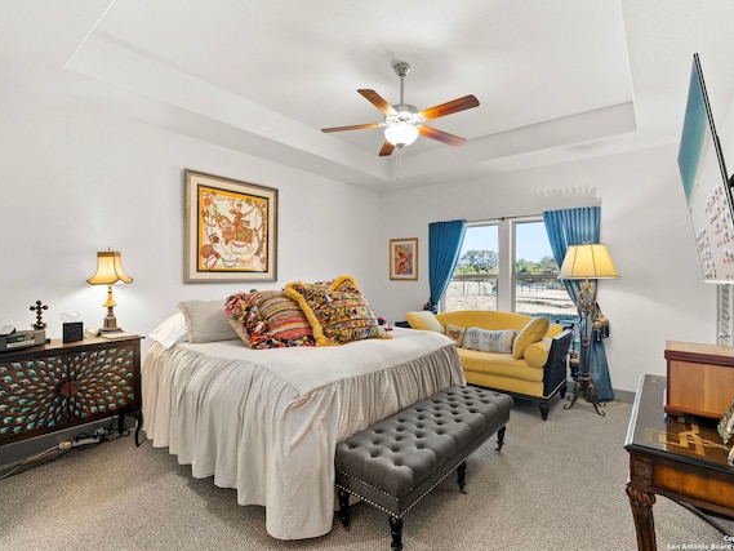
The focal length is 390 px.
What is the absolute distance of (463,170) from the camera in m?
4.71

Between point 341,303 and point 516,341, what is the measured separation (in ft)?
6.24

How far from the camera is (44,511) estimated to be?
2.07 meters

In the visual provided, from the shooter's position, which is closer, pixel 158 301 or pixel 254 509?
pixel 254 509

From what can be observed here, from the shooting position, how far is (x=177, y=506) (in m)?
2.12

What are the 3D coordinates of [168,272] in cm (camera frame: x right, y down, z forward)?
(-181, -2, 354)

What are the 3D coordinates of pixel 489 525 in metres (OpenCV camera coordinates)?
(0.62, 1.27, 1.98)

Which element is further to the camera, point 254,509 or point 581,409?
point 581,409

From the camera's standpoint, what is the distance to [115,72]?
270 centimetres

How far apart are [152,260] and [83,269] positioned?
20.7 inches

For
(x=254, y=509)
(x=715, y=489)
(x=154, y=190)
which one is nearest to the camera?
(x=715, y=489)

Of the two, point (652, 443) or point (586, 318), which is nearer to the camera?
point (652, 443)

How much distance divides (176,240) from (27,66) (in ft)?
5.13

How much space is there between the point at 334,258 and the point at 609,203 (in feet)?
10.6

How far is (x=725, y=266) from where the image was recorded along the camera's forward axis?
4.88ft

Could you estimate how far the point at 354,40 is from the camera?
2.59m

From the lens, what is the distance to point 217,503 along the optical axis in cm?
214

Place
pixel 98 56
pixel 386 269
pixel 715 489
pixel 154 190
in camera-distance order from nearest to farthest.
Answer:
1. pixel 715 489
2. pixel 98 56
3. pixel 154 190
4. pixel 386 269

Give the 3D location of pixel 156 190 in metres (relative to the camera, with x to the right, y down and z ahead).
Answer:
(-1.88, -0.76, 3.47)

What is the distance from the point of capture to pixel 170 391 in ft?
8.44

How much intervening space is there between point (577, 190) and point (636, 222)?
672 mm

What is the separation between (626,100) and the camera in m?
3.39

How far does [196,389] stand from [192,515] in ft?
2.15
